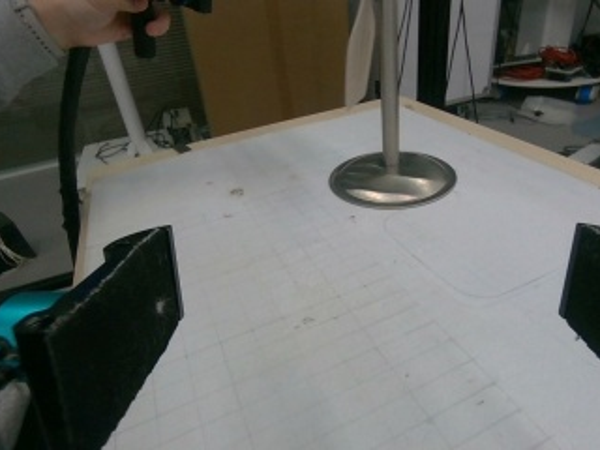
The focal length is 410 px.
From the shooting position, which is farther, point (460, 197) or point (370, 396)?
point (460, 197)

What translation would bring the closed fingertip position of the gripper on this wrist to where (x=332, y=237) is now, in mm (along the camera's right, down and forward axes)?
(16, 5, 280)

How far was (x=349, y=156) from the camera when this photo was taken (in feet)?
1.80

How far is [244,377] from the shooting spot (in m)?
0.27

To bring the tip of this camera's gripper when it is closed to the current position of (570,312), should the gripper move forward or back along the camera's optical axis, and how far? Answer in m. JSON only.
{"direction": "back", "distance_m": 0.032}

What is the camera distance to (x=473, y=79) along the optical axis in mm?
2391

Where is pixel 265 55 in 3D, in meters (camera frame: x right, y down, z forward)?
(-0.169, -0.844, 2.033)

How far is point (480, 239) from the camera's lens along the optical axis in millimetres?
356

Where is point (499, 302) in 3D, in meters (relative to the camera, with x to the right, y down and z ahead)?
(0.146, 0.057, 0.288)

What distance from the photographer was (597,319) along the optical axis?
7.4cm

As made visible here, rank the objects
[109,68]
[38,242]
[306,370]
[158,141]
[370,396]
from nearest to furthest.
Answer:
[370,396] → [306,370] → [38,242] → [109,68] → [158,141]

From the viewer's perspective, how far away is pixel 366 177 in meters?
0.47

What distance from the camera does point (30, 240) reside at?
198.1 centimetres

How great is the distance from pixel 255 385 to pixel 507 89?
3.19 meters

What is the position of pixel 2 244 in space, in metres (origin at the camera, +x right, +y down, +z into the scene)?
(-1.171, 0.077, 1.678)

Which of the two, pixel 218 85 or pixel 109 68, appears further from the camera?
pixel 109 68

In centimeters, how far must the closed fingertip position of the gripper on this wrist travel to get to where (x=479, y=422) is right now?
16.9

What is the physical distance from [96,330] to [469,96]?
2648 mm

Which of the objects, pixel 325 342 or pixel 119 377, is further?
pixel 325 342

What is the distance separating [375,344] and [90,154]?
2770 millimetres

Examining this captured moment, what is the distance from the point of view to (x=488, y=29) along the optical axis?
7.639 ft

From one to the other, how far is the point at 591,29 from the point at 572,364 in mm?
3730

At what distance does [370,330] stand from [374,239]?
0.11 m

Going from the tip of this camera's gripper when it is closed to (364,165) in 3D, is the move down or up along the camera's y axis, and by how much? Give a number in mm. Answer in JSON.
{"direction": "up", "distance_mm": 79}

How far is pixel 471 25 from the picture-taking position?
7.489ft

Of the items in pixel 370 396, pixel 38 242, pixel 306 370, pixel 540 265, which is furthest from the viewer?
pixel 38 242

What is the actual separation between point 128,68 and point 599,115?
9.656 ft
